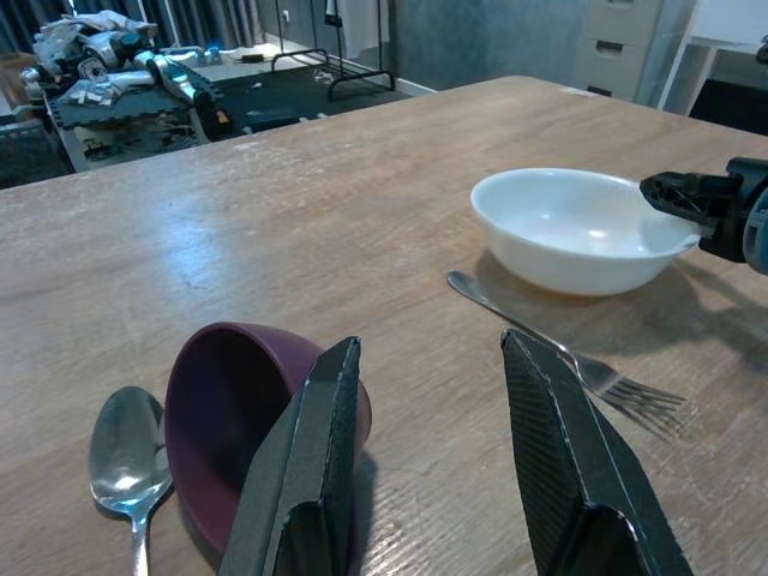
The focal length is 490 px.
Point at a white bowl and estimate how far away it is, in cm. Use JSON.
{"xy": [571, 231], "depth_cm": 40.2}
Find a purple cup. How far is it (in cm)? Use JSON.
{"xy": [238, 402], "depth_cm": 24.3}
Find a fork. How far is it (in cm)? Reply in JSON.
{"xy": [652, 407], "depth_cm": 27.3}
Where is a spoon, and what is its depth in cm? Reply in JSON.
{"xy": [129, 471], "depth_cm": 23.3}
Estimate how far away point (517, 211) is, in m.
0.41
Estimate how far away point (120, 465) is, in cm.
23.5
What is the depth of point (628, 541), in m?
0.06
